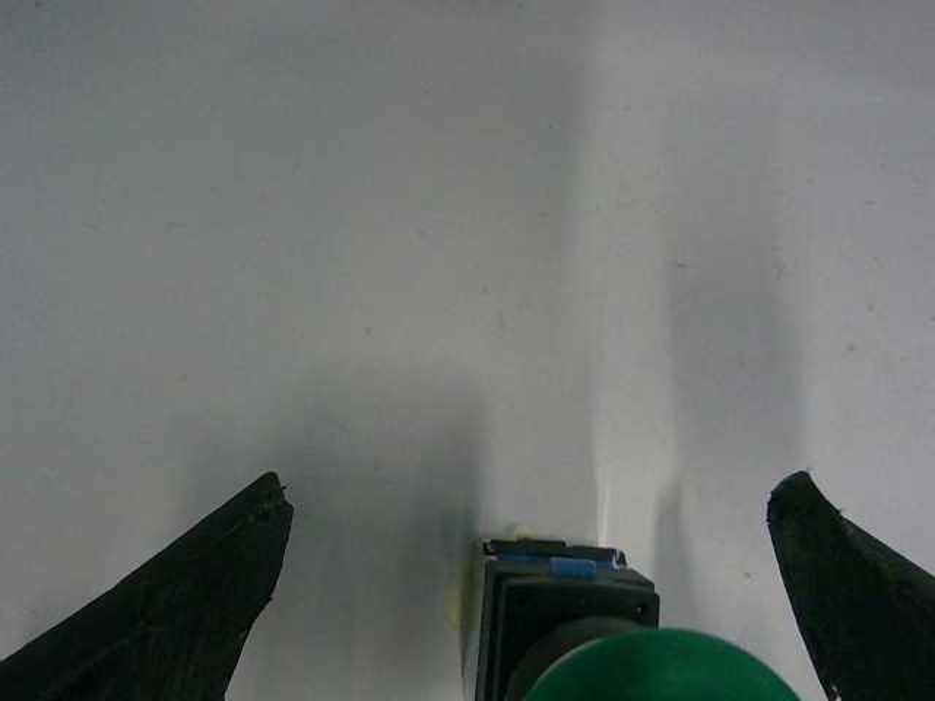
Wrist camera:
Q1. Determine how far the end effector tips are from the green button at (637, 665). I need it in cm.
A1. 4.0 cm

